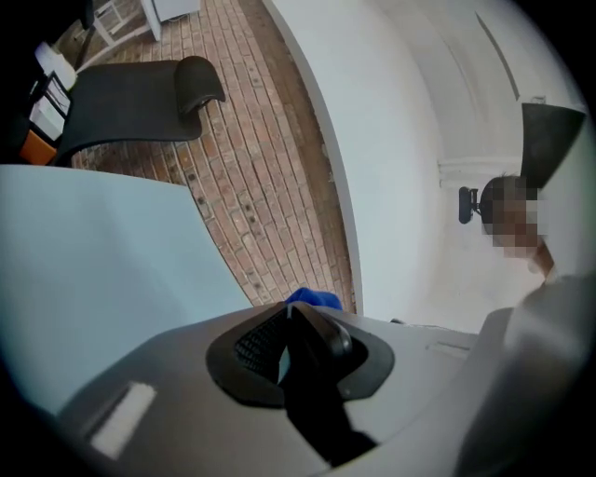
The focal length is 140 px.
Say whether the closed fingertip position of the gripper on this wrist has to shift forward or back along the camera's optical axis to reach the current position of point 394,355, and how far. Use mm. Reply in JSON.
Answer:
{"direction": "back", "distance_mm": 68}

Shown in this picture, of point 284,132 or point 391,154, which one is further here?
point 391,154

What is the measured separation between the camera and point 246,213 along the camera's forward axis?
24.37 inches

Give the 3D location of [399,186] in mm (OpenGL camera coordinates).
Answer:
(630, 315, -740)

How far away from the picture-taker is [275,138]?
57.5cm

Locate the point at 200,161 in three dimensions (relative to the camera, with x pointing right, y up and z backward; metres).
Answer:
(-0.410, 0.322, -0.486)

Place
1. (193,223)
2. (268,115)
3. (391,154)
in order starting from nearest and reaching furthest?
(193,223)
(268,115)
(391,154)

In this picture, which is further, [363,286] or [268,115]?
[363,286]

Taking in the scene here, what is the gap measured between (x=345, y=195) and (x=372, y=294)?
755 mm

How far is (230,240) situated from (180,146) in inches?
18.92

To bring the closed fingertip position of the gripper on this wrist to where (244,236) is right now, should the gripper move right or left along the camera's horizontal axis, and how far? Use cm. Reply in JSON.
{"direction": "left", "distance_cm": 25.9}

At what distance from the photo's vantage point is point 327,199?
0.757 metres

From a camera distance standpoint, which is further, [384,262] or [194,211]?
[384,262]

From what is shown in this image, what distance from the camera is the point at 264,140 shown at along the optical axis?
0.561 m

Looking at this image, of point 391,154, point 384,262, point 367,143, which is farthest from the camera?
point 384,262

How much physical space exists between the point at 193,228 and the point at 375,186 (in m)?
0.860

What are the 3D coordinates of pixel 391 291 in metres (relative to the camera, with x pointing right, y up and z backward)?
(0.784, -0.450, -1.010)

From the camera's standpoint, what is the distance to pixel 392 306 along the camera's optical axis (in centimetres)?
110.3

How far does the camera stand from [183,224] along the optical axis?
1.235 feet

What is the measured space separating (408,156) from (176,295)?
1.285 metres

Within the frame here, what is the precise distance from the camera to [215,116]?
0.452 m

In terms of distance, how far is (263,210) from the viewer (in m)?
0.644

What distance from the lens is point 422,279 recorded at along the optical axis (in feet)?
3.738

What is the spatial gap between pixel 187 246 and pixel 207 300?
170 millimetres

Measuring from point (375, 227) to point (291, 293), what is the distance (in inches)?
25.24

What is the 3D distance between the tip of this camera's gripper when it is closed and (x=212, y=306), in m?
0.387

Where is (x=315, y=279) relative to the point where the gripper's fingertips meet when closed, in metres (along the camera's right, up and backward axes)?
(0.104, -0.220, -0.767)
